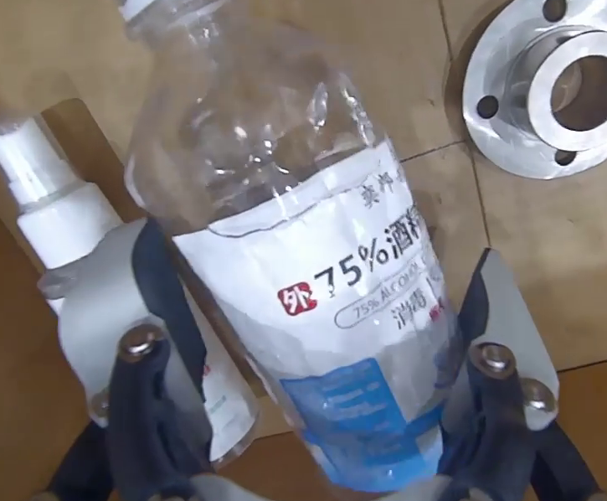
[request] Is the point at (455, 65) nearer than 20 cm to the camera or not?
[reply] yes
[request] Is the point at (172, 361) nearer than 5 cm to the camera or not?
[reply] no
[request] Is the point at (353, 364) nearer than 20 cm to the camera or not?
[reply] yes
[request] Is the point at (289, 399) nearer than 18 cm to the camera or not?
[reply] yes
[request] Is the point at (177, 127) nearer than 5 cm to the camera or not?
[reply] no
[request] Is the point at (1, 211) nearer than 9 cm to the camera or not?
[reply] no
